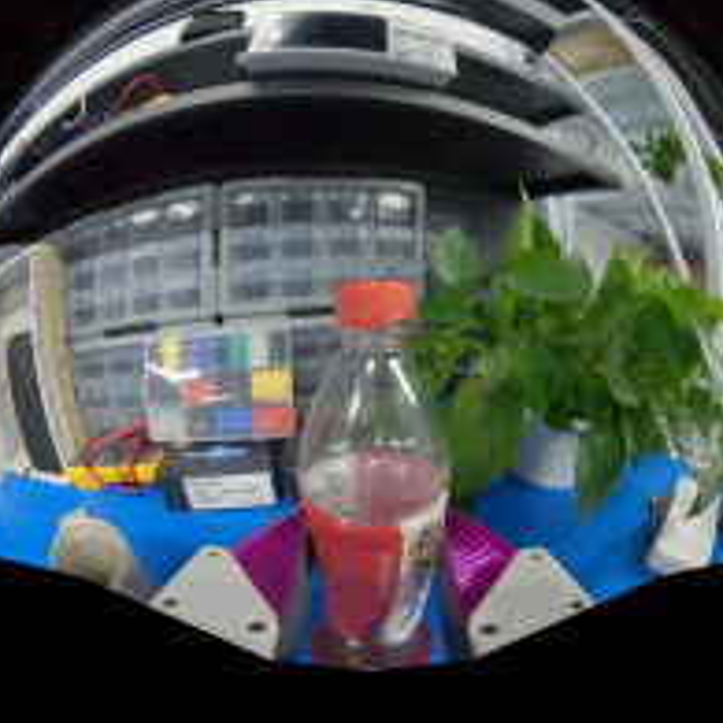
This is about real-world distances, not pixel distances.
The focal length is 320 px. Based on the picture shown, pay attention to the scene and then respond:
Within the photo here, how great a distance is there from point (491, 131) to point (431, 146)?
4.32 inches

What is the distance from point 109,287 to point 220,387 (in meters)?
0.239

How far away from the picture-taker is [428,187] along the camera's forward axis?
546 millimetres

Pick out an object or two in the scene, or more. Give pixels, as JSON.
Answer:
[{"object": "green plant", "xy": [587, 354]}, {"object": "blue table", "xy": [31, 520]}]

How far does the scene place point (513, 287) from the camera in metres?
0.230

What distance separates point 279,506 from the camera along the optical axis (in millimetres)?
331

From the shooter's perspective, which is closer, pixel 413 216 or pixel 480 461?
pixel 480 461

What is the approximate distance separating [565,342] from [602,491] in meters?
0.134

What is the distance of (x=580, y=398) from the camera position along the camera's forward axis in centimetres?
25.5

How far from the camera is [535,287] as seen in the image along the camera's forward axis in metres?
0.220

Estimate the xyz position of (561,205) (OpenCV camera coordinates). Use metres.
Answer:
(0.465, -0.375, 0.587)

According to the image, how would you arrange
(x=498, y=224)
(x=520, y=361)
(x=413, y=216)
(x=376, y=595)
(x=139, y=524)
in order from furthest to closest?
(x=498, y=224) → (x=413, y=216) → (x=139, y=524) → (x=520, y=361) → (x=376, y=595)

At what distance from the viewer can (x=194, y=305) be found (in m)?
0.380

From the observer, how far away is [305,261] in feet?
1.314

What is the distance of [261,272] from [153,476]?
29.5 centimetres

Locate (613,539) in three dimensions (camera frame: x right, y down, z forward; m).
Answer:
(0.267, 0.186, 0.220)

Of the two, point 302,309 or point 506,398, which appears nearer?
point 506,398

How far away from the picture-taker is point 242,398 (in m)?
0.363
